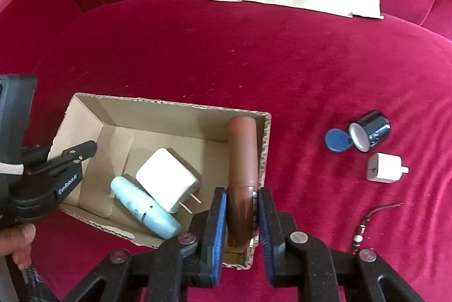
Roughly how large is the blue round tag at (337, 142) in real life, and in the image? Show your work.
True size: about 2.7 cm
Edges: (333, 128), (341, 152)
Apparent size = sqrt((341 - 333)^2 + (152 - 128)^2) = 25 px
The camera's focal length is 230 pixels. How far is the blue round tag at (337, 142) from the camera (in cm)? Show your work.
Depth = focal length * true size / apparent size = 230 * 2.7 / 25 = 24.8 cm
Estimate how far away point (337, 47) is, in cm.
28.9
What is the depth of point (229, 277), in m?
0.188
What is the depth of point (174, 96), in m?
0.265
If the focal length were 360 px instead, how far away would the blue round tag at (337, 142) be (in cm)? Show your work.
Depth = focal length * true size / apparent size = 360 * 2.7 / 25 = 38.9 cm
